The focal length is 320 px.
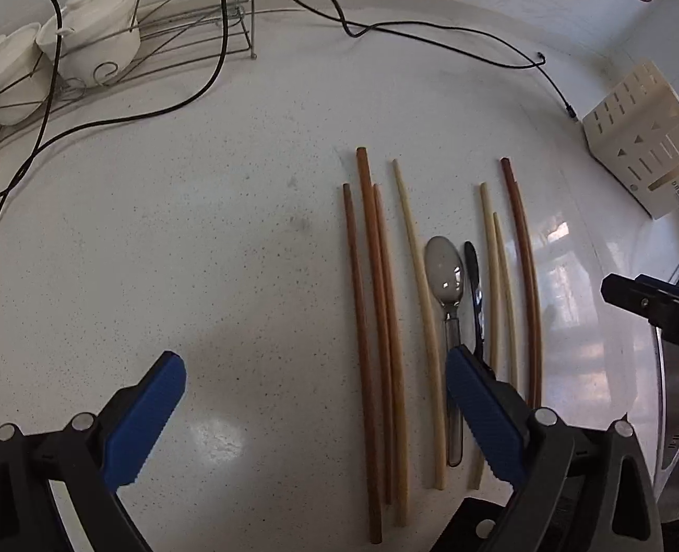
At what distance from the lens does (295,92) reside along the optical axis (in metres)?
0.239

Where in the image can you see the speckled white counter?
(217, 255)

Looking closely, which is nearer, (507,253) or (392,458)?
(392,458)

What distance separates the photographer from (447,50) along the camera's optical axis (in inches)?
11.83

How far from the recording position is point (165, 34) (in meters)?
0.232

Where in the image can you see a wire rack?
(195, 24)

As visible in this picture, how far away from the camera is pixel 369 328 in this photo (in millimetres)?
201

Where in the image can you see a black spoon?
(473,281)

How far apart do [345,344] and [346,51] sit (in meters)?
0.275

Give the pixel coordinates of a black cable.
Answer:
(123,119)

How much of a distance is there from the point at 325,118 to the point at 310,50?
3.78 inches

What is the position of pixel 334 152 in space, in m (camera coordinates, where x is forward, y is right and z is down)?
(0.229, -0.003, -0.093)

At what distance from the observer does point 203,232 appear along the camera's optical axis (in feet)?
0.643

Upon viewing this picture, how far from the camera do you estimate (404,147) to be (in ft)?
0.799

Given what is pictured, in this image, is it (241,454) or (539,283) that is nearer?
(241,454)

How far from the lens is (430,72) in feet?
0.919

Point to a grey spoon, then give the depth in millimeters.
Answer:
(445, 281), 216 millimeters

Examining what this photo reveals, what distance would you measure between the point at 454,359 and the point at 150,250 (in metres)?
0.189

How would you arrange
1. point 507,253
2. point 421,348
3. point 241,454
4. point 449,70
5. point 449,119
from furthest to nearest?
1. point 449,70
2. point 449,119
3. point 507,253
4. point 421,348
5. point 241,454

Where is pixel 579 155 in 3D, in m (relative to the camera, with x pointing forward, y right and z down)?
(0.305, 0.311, -0.149)

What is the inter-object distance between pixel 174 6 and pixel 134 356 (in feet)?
1.124

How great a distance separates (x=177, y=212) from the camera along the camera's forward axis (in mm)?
195
